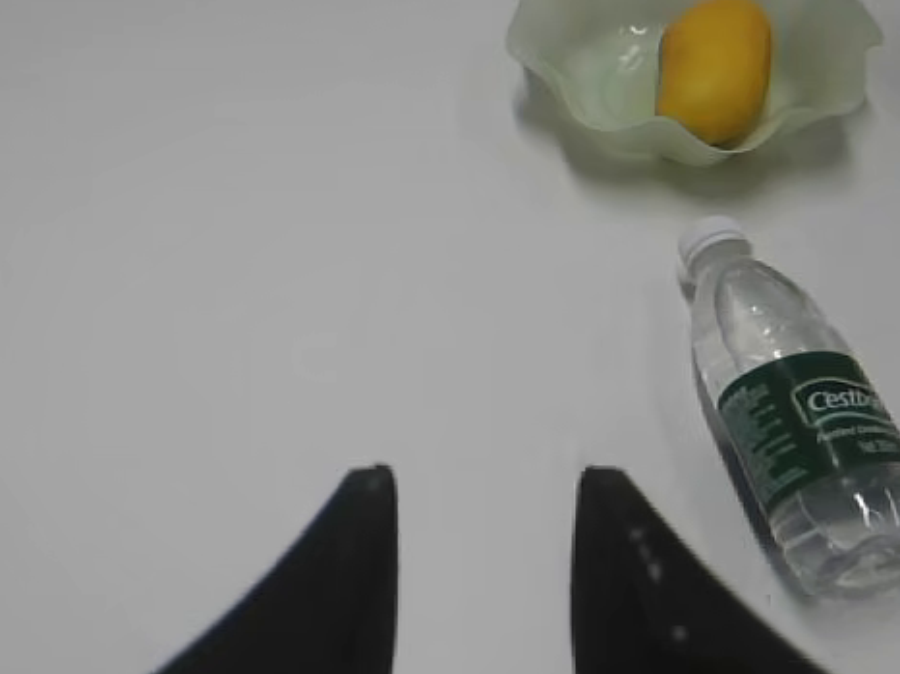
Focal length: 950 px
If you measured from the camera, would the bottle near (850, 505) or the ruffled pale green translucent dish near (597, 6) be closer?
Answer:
The bottle
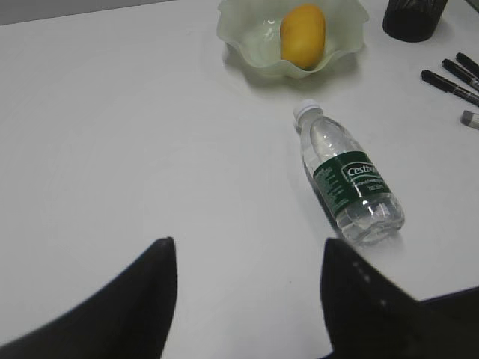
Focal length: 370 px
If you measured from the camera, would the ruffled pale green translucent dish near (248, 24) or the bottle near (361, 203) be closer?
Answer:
The bottle
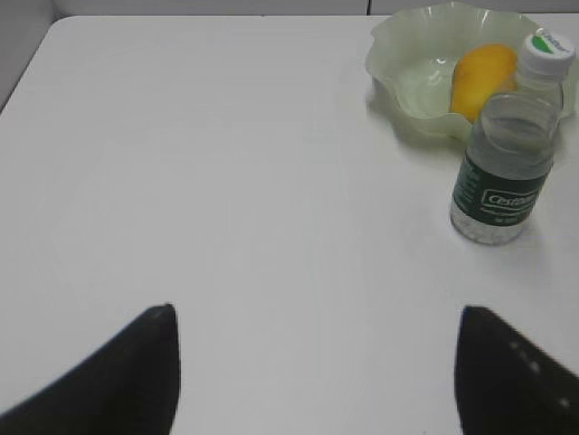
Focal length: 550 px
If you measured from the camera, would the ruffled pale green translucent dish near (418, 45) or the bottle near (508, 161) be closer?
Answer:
The bottle
